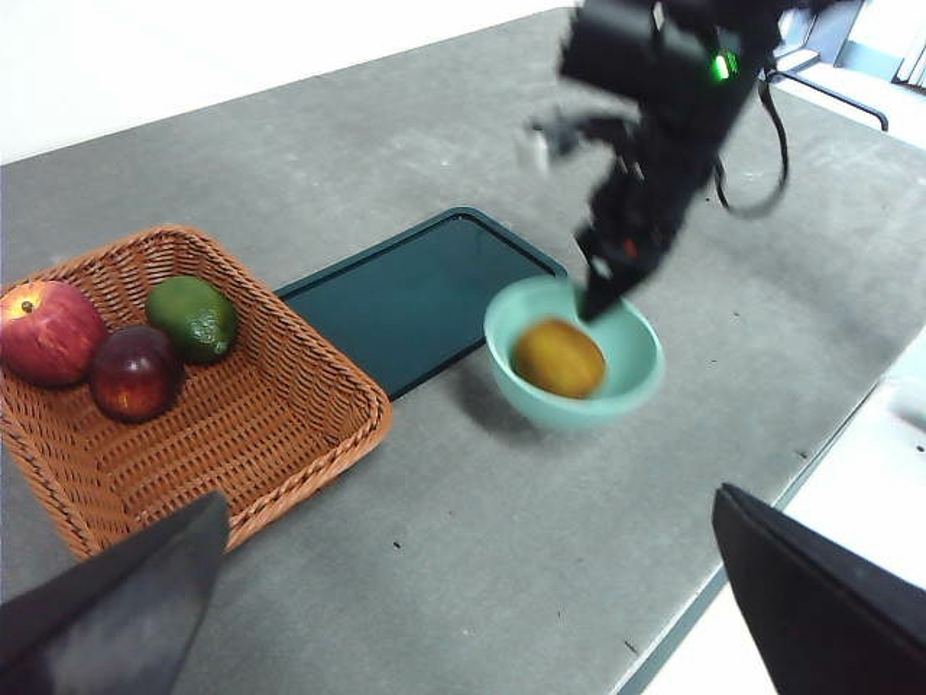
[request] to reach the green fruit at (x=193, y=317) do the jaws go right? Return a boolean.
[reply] False
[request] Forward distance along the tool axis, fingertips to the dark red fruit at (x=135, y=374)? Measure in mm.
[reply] 305 millimetres.
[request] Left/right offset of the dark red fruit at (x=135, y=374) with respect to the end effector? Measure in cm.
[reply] Left by 22.9 centimetres.
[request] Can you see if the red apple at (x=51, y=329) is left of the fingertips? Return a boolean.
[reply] True
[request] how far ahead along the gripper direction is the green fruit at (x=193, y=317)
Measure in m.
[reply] 0.358 metres.
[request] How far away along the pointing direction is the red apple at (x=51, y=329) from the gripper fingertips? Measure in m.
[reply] 0.321 metres.
